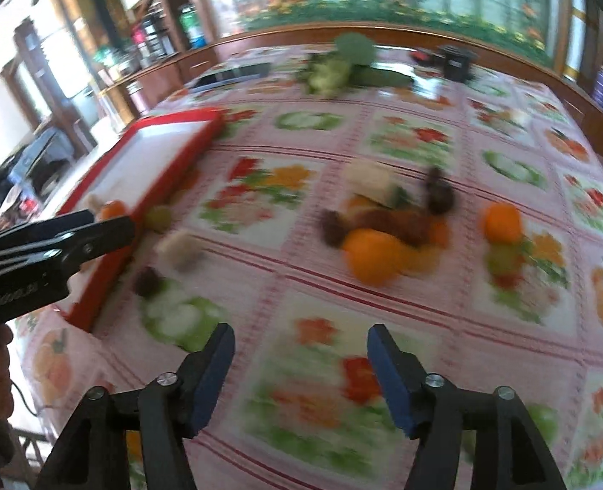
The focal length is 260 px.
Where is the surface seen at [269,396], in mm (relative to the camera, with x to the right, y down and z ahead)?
(-18, 86, 130)

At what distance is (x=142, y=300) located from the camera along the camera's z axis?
0.181m

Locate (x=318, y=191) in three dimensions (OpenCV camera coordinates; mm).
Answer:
(14, -45, 215)

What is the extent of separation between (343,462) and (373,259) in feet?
0.377

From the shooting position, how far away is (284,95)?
0.344 meters

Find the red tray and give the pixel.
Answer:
(164, 164)

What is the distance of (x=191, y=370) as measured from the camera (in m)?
0.077

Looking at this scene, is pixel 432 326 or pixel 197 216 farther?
pixel 197 216

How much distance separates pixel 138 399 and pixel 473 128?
37.4 cm

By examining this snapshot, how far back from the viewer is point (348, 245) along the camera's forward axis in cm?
15.7

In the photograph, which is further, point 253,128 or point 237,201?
point 253,128

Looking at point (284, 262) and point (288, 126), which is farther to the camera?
point (288, 126)

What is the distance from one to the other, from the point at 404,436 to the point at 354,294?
9.3cm

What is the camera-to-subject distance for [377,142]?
24.2 centimetres

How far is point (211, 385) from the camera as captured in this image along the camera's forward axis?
0.079 meters

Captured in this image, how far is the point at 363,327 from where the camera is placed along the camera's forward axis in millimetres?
147

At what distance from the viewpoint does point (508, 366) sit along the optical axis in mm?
112

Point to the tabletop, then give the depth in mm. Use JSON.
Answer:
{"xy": [350, 324], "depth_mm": 149}

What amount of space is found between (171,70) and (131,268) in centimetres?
150.3
